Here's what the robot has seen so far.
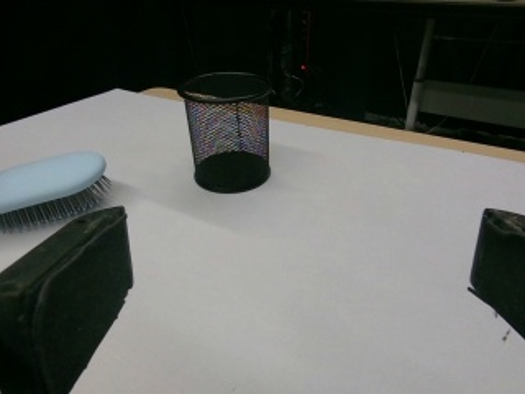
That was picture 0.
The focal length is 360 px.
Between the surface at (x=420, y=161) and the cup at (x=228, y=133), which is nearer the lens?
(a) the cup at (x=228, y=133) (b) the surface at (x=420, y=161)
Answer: (a)
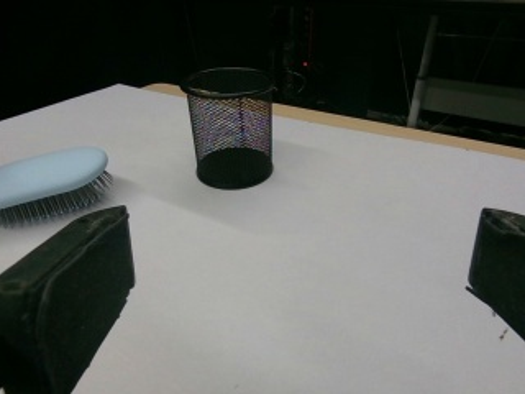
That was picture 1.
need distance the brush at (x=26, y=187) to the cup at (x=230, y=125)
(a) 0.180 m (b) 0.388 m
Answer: (a)
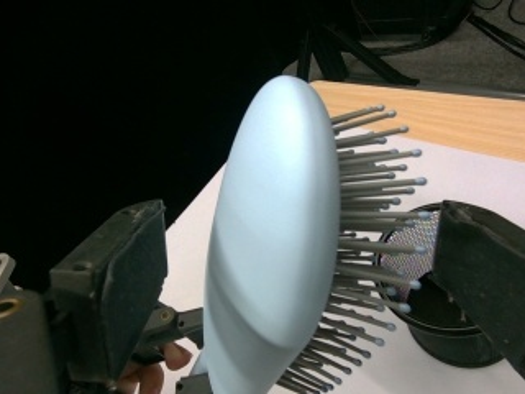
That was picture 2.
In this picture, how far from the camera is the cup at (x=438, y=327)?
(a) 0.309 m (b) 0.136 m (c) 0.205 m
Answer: (c)
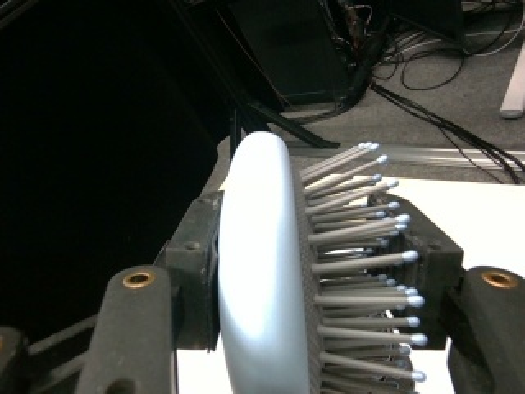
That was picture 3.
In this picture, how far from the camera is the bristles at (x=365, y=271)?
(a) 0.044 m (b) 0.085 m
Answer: (b)
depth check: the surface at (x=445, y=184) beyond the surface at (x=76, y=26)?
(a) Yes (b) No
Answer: (b)
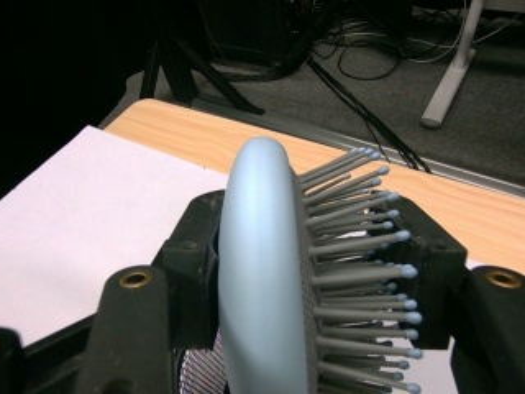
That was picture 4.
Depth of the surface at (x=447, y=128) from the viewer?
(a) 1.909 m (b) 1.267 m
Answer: (b)
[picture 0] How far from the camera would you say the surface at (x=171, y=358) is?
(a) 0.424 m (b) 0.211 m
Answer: (b)
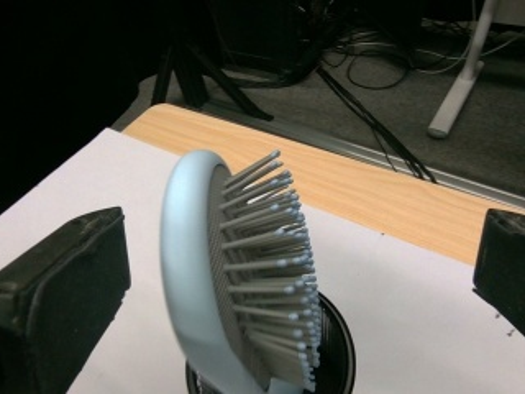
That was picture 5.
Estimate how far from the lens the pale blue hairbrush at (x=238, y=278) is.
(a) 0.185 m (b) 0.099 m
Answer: (b)
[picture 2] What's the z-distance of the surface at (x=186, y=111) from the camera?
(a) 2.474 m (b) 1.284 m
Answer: (b)
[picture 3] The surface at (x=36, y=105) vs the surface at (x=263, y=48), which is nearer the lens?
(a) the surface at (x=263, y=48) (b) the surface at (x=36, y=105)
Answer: (b)
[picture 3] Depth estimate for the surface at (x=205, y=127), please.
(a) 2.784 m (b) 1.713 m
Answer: (b)
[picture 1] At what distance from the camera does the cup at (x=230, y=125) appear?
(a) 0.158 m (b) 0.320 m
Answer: (b)
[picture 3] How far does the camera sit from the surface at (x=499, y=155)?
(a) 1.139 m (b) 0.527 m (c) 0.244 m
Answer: (a)
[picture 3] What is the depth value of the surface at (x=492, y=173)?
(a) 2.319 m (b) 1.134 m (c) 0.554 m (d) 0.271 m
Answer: (b)
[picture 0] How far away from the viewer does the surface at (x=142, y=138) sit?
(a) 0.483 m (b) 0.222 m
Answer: (a)
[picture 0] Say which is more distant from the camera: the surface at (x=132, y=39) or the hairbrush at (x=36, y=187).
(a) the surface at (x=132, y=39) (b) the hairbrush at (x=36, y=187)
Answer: (a)
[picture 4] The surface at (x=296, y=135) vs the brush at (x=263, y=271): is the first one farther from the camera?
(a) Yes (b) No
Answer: (a)
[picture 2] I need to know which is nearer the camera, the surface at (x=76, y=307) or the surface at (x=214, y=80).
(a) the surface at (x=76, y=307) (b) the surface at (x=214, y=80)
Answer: (a)
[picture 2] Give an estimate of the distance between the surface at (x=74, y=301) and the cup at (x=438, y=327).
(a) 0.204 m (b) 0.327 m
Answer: (a)
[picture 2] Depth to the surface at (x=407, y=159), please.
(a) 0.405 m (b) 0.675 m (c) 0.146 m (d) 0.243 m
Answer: (a)
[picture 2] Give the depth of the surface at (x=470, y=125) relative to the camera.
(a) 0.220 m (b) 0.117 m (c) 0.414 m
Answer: (c)
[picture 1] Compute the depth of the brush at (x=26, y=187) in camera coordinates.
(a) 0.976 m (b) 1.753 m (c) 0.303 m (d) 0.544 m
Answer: (c)
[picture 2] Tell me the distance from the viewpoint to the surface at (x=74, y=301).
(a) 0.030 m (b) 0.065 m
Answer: (b)
